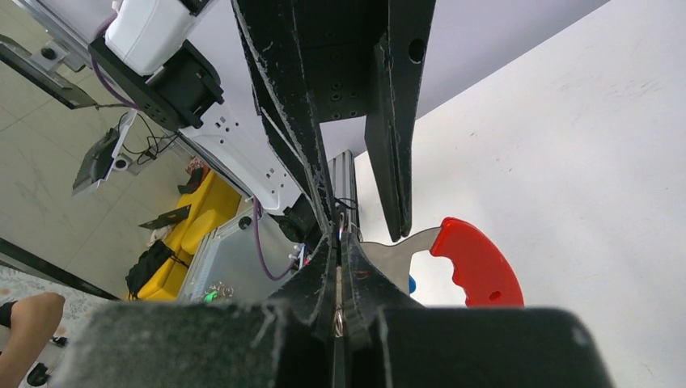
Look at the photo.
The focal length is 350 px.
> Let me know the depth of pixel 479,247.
0.17 metres.
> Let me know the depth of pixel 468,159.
0.60 metres.
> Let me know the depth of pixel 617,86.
0.51 metres.
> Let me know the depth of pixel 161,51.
0.37 metres.
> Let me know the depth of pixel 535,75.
0.64 metres.
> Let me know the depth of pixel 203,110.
0.48 metres.
